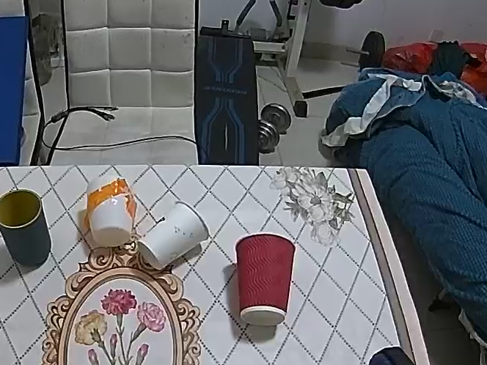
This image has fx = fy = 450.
Prompt: Report the depth value at the red ribbed cup at pixel (265, 256). [cm]
Response: about 59.9cm

Prompt: Report the depth value at the orange-and-white cup at pixel (110, 197). [cm]
Response: about 66.2cm

Prompt: Report the depth value at the dark teal cup at pixel (20, 220). [cm]
Response: about 63.5cm

Prompt: Measure the width of the red ribbed cup at pixel (265, 256) from the image. [cm]
Response: about 7.3cm

Prompt: the orange-and-white cup at pixel (110, 197) how wide
[cm]
Response: about 7.2cm

Prompt: What is the length of the orange-and-white cup at pixel (110, 197) at its widest or tallest, whichever is longer? [cm]
Response: about 11.2cm

Prompt: How long is the red ribbed cup at pixel (265, 256) physically? [cm]
Response: about 12.4cm

